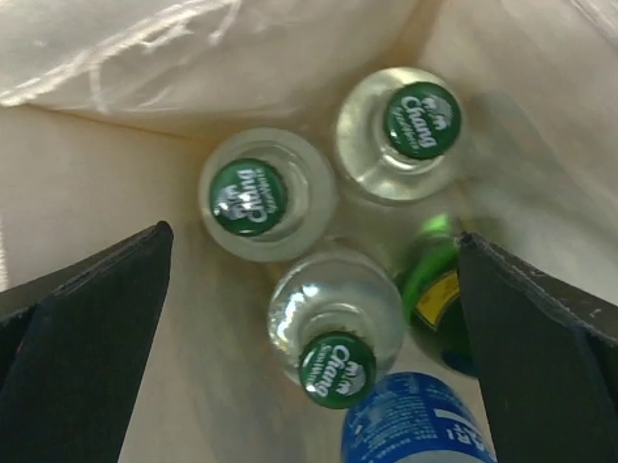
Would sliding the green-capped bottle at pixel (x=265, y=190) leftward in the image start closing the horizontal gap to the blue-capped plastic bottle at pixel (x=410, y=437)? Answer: No.
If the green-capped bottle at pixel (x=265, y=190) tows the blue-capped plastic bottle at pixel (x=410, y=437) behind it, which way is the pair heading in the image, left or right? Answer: Left.
